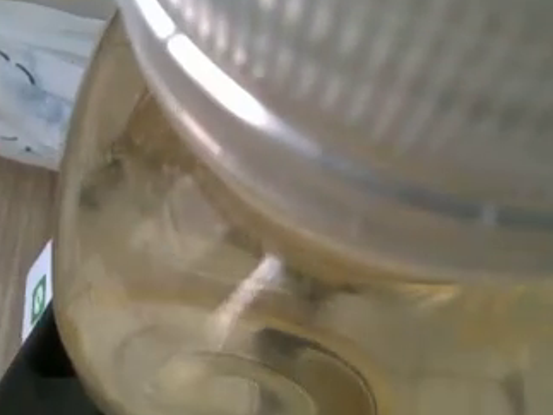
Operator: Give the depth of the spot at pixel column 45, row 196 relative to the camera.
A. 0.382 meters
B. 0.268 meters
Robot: B
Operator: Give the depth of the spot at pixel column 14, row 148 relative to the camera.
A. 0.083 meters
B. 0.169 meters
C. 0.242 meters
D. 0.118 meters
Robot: C
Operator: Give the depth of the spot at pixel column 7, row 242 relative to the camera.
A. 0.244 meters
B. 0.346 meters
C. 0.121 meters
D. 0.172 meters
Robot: A
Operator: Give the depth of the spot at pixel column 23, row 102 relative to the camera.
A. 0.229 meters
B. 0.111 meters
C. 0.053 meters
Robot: A
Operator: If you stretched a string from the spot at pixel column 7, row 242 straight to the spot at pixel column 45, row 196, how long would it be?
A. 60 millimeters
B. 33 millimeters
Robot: B
